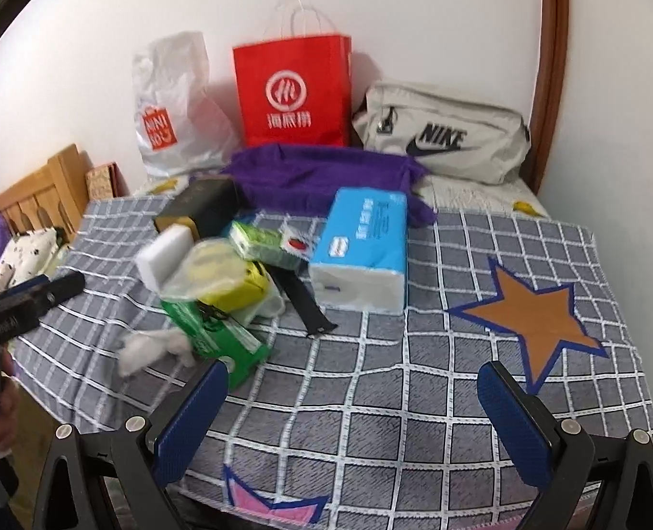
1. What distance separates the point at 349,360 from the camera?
The depth is 9.8 inches.
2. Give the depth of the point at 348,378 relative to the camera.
Maybe 9.0 inches.
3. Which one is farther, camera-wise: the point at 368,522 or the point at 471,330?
I'd go with the point at 471,330.
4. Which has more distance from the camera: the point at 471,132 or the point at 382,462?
It would be the point at 471,132.
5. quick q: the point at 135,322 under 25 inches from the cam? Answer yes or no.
Yes
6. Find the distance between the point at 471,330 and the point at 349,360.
My estimate is 4.7 inches.
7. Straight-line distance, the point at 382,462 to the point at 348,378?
Close to 3.0 inches.
